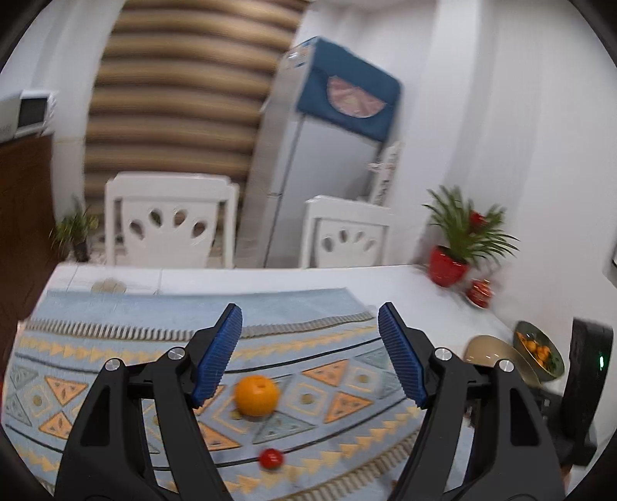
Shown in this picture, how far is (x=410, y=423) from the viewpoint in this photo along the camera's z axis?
26.6 centimetres

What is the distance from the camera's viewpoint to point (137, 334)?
27.2 cm

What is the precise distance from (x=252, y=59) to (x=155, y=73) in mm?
670

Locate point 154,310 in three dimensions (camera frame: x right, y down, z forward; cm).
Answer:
(-26.4, 10.8, 33.7)

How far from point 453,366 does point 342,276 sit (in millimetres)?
582

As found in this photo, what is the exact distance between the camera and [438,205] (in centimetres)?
74.0

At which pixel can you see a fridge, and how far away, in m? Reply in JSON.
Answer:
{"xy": [319, 153], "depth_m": 1.085}

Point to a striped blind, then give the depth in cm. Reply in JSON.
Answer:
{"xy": [181, 89], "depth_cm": 113.1}

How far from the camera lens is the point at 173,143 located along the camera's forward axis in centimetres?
130.6

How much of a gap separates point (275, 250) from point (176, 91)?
124.4cm

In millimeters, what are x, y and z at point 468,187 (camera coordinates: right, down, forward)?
(648, -241, 789)

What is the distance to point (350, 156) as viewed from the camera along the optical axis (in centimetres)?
115.6

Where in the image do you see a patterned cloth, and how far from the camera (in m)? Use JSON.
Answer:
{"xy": [115, 347], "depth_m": 0.235}

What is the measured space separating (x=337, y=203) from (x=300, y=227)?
22.05 inches

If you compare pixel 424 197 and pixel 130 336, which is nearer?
pixel 130 336

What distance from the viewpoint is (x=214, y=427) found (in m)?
0.21

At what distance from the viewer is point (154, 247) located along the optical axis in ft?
1.74

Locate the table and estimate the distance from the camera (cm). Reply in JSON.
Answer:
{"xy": [269, 278], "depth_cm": 54.4}

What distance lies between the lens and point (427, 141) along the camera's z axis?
760mm

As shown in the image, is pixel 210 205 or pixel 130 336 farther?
pixel 210 205

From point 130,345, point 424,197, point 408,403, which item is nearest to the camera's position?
point 130,345
